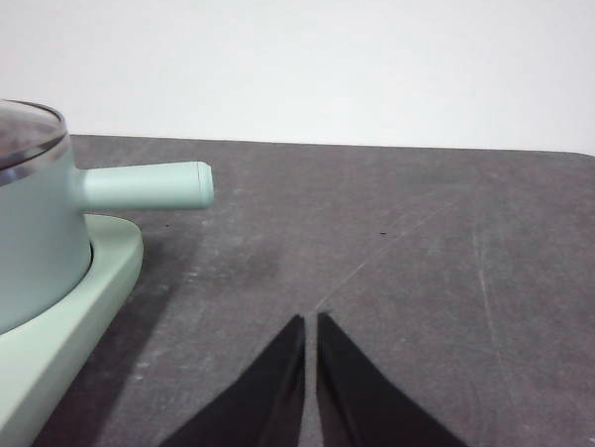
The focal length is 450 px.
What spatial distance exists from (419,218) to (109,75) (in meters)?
0.52

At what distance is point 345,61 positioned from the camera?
669 mm

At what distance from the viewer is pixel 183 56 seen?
678mm

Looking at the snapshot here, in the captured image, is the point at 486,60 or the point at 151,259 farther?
the point at 486,60

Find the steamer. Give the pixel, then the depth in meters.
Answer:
[24,255], 0.244 meters

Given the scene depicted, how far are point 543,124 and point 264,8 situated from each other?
1.512 feet

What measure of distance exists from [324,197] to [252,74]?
10.30 inches

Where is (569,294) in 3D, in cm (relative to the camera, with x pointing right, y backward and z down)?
(23.2, -37.6, 6.1)

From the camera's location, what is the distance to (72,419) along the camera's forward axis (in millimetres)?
263

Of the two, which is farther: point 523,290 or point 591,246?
point 591,246

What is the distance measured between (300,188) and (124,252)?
28.3cm

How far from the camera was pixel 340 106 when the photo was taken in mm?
701

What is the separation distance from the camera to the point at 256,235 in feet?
1.50

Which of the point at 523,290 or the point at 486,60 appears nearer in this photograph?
the point at 523,290

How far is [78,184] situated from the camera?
27.2 centimetres

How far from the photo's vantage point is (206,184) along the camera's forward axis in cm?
28.6

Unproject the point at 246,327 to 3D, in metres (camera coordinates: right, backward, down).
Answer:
(-0.038, -0.336, 0.078)

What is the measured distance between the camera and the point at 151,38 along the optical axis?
66.8 cm
